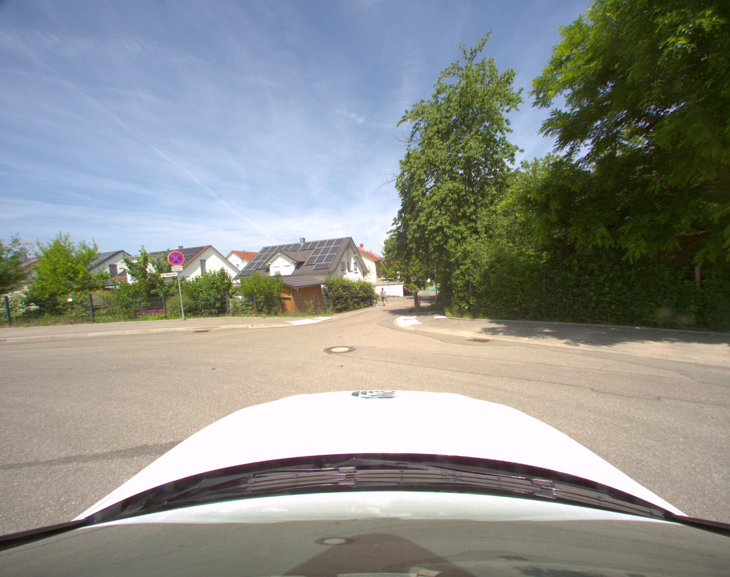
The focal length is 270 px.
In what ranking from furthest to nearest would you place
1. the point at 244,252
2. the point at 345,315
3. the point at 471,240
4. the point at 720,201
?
the point at 244,252 > the point at 345,315 > the point at 471,240 > the point at 720,201

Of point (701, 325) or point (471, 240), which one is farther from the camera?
point (471, 240)

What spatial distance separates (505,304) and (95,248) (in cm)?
1954

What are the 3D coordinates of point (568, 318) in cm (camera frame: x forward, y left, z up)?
(825, -600, -94)

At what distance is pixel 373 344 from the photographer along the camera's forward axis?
7241mm

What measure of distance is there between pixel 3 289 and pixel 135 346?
9858mm

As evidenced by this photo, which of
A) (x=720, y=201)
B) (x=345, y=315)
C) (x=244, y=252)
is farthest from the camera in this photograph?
(x=244, y=252)

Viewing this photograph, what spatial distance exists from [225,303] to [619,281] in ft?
53.6

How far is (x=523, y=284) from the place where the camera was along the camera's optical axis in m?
9.16

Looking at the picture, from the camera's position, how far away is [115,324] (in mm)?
10847

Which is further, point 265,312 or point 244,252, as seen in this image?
point 244,252

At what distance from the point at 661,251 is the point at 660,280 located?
1.34m

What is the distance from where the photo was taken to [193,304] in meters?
13.1

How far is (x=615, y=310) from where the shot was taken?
750cm

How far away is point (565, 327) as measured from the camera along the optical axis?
7.73 metres

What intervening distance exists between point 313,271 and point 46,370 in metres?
23.0

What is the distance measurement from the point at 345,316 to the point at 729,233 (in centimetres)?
1395

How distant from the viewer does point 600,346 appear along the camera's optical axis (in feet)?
19.2

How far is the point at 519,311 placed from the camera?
9.25 meters

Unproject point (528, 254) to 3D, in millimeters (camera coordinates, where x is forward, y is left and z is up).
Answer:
(9657, -5608, 1141)

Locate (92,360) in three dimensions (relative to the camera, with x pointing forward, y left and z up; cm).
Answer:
(612, 623, -164)

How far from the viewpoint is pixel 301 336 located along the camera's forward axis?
8.65 meters

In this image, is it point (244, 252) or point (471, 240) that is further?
point (244, 252)
